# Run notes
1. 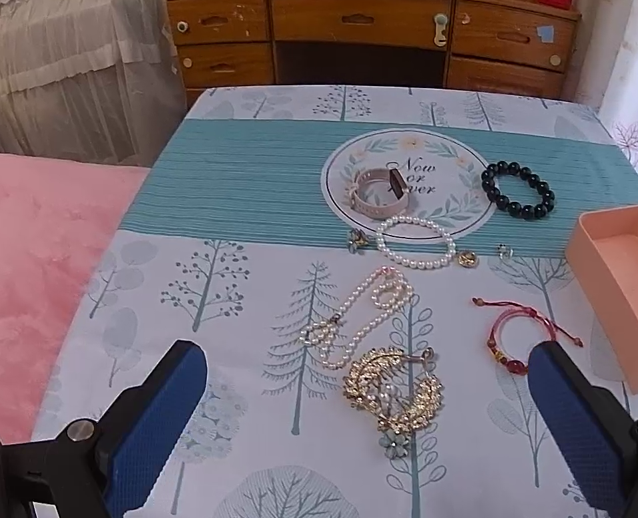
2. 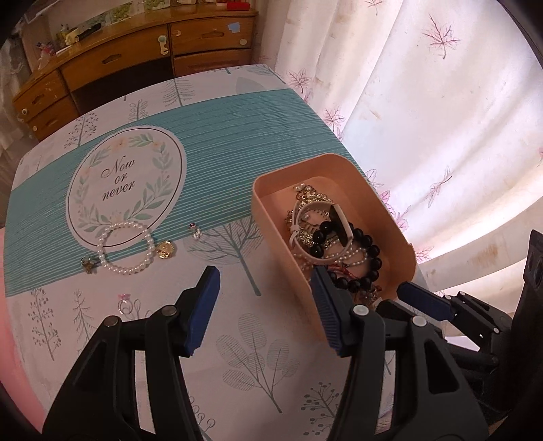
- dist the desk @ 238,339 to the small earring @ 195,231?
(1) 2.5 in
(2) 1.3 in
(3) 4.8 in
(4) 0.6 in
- (3)
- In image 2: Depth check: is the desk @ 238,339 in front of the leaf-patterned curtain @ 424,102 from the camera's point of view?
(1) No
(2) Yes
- (2)
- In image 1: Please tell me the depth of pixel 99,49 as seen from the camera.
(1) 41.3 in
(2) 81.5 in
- (1)
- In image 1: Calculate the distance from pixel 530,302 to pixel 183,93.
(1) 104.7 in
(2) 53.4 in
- (2)
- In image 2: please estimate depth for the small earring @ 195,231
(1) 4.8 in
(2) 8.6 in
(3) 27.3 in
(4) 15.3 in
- (2)
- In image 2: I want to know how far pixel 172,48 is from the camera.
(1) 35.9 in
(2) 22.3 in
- (2)
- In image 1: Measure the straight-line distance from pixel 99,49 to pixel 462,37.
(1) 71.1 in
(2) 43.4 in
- (2)
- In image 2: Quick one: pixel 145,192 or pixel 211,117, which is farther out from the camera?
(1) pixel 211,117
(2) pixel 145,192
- (1)
